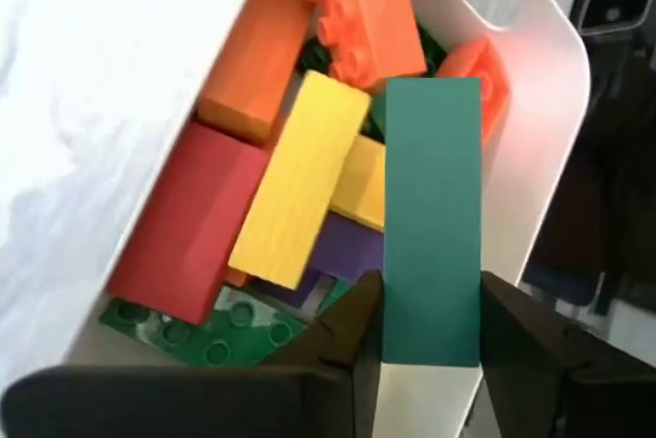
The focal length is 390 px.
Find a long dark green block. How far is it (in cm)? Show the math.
Location: (431, 219)
Edge pixels: (430, 363), (435, 79)
Apparent size = sqrt((435 - 430)**2 + (363 - 79)**2) = 284 px
Real size ~ 7.2 cm
Distance = focal length * real size / apparent size = 390 * 7.2 / 284 = 9.9 cm
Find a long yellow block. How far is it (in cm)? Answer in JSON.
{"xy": [297, 177], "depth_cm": 13.3}
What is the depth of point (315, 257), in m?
0.158
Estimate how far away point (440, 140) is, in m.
0.100
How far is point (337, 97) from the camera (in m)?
0.136
